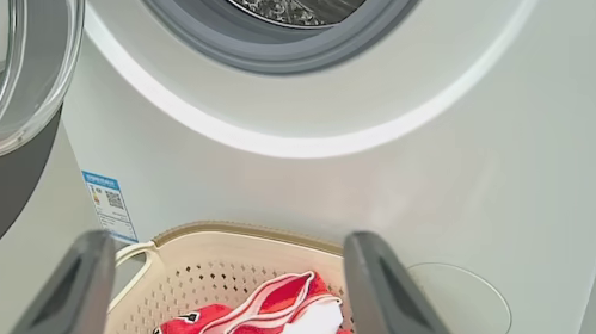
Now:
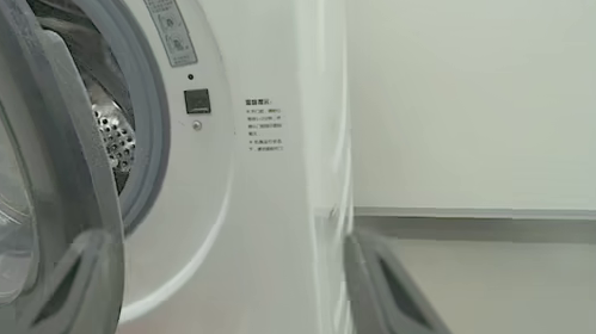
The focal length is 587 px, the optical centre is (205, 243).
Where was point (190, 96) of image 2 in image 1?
out of view
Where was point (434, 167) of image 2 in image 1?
out of view
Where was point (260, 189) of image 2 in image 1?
out of view
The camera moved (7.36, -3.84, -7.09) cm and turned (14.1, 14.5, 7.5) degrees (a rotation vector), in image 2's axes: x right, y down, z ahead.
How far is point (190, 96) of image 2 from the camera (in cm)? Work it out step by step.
Match in image 1: out of view, so can't triangulate
Estimated depth ≈ 50.4 cm
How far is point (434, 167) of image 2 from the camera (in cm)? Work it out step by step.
Match in image 1: out of view, so can't triangulate
Estimated depth ≈ 107.0 cm
